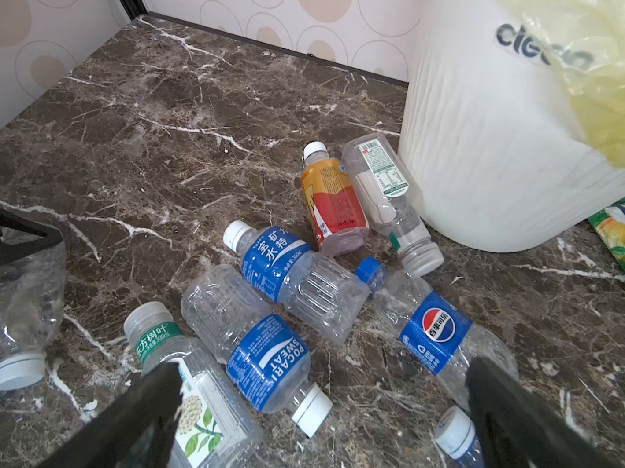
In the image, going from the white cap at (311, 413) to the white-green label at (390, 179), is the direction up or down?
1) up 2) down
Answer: 1
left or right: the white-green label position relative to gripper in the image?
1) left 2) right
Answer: 2
